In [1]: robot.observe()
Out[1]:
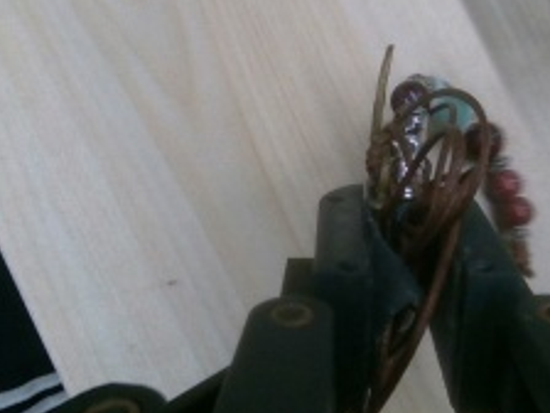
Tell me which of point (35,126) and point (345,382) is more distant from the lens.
Point (35,126).
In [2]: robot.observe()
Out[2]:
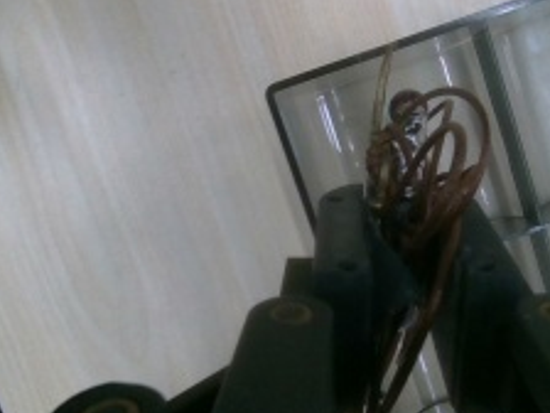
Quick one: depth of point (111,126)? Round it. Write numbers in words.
Nineteen centimetres.
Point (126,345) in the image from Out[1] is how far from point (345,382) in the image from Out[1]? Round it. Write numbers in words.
Nine centimetres.
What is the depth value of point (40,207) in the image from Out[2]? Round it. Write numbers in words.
Twenty-one centimetres.
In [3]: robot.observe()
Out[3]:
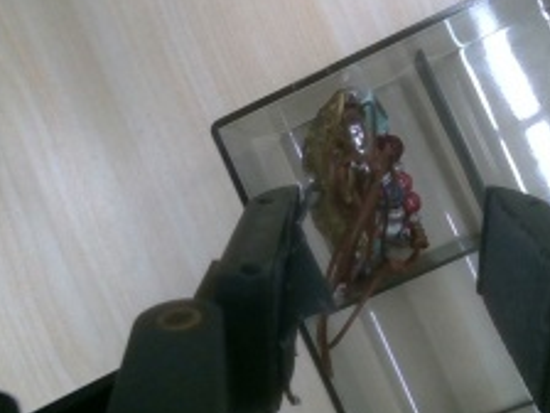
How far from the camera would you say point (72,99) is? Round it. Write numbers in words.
Twenty centimetres.
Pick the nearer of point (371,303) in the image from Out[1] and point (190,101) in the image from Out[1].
Point (371,303) in the image from Out[1].
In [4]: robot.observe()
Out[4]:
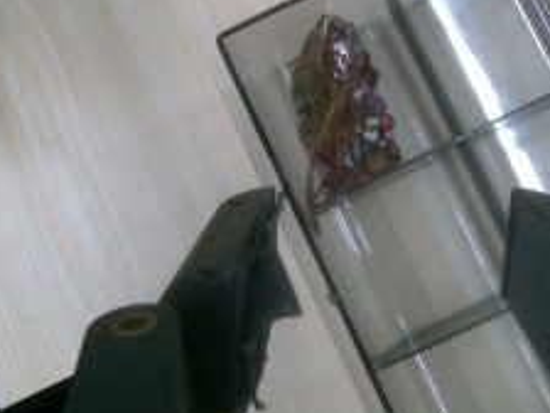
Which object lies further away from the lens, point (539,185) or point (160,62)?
Point (160,62).
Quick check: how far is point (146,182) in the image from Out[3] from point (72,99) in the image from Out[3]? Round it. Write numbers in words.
Four centimetres.
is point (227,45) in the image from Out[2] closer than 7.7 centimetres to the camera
No.
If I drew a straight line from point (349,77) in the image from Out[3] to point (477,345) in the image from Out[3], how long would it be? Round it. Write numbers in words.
Ten centimetres.
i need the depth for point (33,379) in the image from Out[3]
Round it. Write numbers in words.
Twenty-one centimetres.
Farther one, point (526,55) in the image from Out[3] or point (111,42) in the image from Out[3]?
Point (111,42) in the image from Out[3].
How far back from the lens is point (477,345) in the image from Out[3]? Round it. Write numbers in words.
Eighteen centimetres.
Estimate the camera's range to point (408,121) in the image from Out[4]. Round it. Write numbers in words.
Twenty centimetres.
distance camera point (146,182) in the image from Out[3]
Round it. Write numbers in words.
Twenty centimetres.
